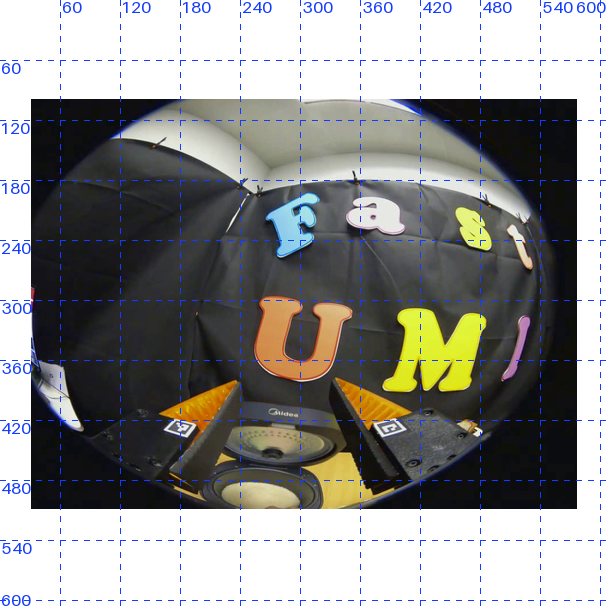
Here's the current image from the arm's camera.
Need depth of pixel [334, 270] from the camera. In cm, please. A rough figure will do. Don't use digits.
Fifty-eight centimetres.
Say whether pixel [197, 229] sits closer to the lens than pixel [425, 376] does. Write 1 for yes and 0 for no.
0
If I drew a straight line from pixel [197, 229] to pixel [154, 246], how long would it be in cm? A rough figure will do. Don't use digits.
Twenty-one centimetres.
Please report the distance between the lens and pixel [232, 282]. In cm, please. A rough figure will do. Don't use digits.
Sixty-four centimetres.
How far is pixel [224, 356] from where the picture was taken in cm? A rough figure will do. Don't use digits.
Fifty-six centimetres.
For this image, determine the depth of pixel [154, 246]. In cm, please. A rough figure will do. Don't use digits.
Forty-seven centimetres.
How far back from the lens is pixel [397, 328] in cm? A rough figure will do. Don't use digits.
Forty-six centimetres.
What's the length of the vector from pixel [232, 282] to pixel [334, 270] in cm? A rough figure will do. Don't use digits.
Thirty-eight centimetres.
